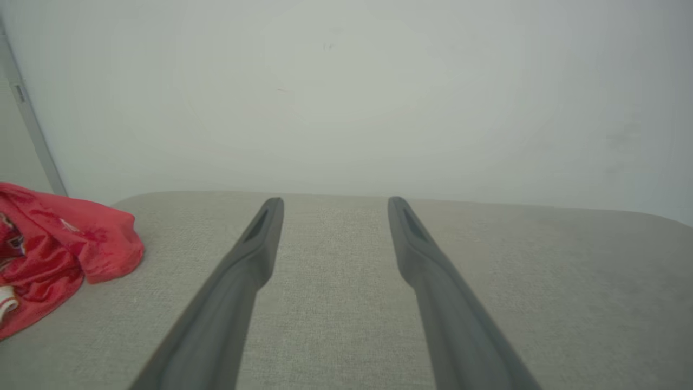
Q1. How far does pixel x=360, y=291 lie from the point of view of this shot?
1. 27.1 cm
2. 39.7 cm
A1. 1

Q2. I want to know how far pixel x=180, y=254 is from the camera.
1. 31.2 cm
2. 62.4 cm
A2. 1

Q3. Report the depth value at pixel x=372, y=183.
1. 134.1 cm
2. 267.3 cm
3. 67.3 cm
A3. 3

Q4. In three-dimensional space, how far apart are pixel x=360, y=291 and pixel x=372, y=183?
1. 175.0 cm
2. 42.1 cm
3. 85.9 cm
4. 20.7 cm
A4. 2

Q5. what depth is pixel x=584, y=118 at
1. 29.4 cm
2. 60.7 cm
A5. 2

